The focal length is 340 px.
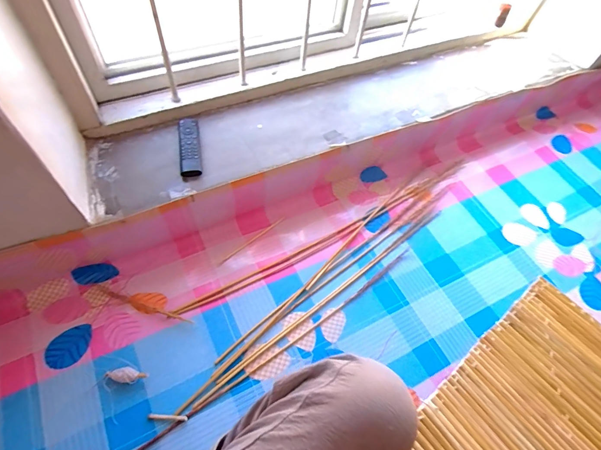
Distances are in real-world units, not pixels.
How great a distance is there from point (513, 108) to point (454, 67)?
227mm

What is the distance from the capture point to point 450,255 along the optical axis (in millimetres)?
838

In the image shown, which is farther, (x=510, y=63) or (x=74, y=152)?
(x=510, y=63)

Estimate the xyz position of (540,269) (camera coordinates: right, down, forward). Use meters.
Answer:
(0.578, 0.108, 0.833)

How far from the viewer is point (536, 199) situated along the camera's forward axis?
3.106 ft

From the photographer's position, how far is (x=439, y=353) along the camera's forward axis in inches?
28.40

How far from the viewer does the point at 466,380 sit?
0.44 m

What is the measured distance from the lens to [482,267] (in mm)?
826

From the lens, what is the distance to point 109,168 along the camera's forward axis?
28.32 inches

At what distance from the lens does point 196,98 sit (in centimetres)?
80.9

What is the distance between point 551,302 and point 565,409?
0.15 meters

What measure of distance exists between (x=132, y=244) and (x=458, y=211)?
0.79m

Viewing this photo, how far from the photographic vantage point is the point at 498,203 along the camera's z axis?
3.069ft

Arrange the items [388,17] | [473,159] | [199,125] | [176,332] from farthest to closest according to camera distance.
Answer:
[473,159] > [388,17] > [199,125] > [176,332]

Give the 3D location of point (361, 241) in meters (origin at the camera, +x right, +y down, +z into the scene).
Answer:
(0.148, 0.041, 0.838)

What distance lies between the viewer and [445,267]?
0.82m

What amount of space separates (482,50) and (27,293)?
4.425ft

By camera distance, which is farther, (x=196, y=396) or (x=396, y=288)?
(x=396, y=288)

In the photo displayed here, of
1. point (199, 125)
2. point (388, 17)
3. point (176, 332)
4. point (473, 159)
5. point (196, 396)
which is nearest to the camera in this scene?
point (196, 396)

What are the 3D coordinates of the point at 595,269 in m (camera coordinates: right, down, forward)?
(0.719, 0.109, 0.840)

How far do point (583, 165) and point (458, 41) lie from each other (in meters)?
0.52

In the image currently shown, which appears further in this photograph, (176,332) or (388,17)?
(388,17)

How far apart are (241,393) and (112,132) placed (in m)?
0.61
